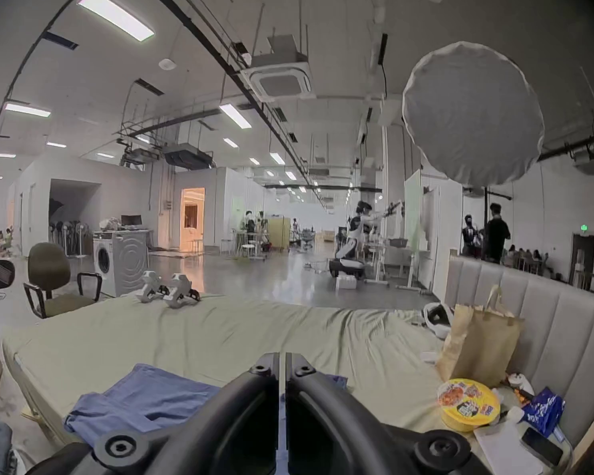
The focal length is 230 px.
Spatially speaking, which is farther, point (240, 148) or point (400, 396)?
point (240, 148)

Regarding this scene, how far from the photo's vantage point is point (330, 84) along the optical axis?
552.5 cm

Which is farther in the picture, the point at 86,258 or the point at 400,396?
the point at 86,258

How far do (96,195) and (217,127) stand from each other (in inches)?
183.15

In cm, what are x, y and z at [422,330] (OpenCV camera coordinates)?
(59.4, 41.6, 90.3)

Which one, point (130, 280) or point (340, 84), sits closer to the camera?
point (130, 280)

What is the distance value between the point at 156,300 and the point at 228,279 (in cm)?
283.1

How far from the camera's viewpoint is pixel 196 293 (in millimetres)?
1195

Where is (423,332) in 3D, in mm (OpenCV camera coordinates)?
(591, 418, 880)

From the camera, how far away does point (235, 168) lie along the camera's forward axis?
7.840 meters

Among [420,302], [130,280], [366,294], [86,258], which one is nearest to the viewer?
[130,280]

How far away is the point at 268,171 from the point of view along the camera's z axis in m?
7.890

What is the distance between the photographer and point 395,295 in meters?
3.296

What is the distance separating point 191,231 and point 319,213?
4.476 metres

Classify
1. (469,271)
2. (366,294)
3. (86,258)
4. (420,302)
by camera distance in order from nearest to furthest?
(469,271) < (420,302) < (366,294) < (86,258)

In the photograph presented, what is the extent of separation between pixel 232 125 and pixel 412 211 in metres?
6.209

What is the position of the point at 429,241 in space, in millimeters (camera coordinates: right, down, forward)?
(2345, 19, 3631)

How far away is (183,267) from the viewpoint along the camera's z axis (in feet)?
15.476

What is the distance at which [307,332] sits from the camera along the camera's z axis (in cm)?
88.7

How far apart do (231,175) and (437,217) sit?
247.20 inches

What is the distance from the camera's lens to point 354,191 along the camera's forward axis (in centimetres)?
741.9

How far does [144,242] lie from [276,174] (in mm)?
5926

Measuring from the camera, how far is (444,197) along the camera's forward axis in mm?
2927
